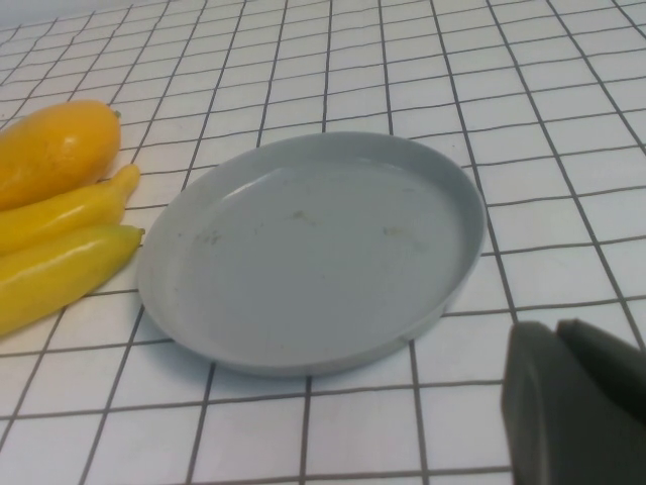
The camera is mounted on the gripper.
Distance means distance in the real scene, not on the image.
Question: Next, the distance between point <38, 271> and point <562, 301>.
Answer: 0.275m

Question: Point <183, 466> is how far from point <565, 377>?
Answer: 0.216m

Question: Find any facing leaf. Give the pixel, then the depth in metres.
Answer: I can't spot any facing leaf.

